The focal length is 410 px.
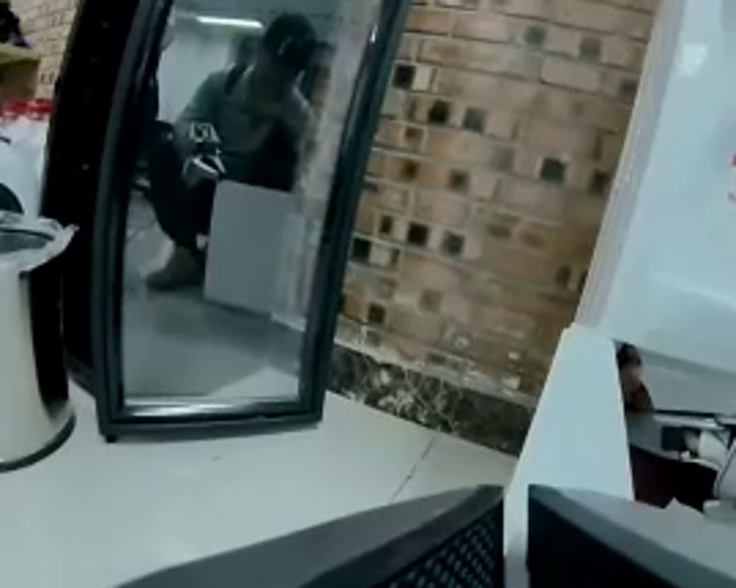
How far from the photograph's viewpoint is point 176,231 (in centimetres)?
62.5

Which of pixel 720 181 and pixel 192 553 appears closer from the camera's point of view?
pixel 720 181

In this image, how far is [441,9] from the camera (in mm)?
706

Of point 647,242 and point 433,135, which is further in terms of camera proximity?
point 433,135

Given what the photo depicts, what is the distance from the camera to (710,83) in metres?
0.23

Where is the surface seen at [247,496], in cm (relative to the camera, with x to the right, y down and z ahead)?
(-19.0, 29.4, 60.7)

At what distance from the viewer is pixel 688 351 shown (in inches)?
10.34

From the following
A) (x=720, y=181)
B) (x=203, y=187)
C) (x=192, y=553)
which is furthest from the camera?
(x=203, y=187)

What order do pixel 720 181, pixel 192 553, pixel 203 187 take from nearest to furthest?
pixel 720 181
pixel 192 553
pixel 203 187

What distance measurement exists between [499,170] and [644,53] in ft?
1.11

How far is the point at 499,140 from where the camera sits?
2.264 feet

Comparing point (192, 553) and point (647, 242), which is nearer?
point (647, 242)

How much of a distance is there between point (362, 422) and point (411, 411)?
0.342 ft

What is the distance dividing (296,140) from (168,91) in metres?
0.20

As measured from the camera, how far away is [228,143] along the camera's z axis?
2.018ft

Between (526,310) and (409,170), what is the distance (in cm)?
35.2

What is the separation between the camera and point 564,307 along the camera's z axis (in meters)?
0.68

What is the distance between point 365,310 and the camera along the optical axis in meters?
0.89

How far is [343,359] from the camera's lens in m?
0.92

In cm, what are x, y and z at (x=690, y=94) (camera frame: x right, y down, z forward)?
(23.9, -16.2, 23.2)

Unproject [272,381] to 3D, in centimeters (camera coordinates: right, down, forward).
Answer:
(-17.5, 15.5, 76.9)

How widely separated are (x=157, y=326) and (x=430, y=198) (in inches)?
20.20

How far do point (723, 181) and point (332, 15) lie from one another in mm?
609
